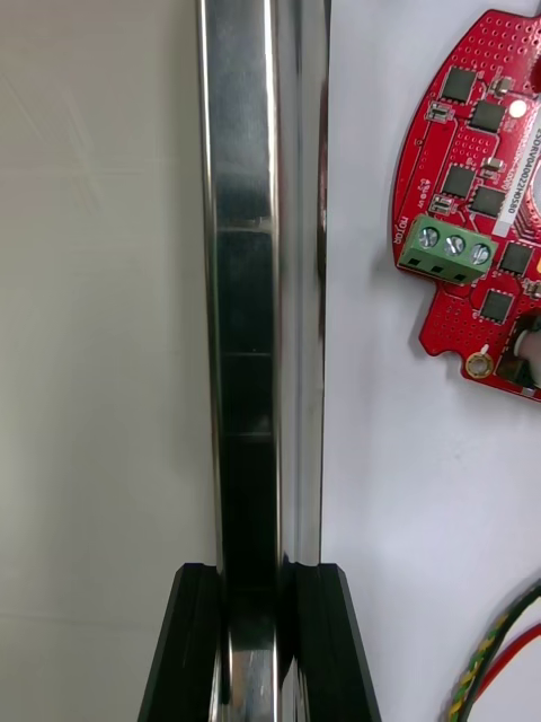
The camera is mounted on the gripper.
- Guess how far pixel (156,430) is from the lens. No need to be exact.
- Approx. 12 centimeters.
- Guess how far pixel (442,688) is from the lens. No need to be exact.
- Approx. 14 centimeters.
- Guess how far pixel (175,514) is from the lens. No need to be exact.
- Approx. 13 centimeters.
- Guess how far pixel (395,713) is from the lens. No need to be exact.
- Approx. 14 centimeters.
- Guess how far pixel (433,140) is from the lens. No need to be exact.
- Approx. 10 centimeters.
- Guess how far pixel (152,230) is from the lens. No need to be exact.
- Approx. 11 centimeters.
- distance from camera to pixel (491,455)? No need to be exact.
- Approx. 12 centimeters.
